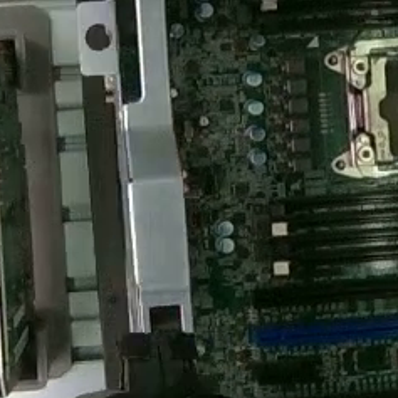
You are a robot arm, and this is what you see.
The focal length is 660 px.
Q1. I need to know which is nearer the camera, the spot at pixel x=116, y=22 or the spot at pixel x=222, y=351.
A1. spot at pixel x=116, y=22

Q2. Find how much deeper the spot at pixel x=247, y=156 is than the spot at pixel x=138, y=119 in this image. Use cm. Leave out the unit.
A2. 14.2

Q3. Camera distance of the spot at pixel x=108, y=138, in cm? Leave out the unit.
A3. 34.9

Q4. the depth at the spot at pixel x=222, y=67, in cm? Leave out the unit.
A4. 35.1

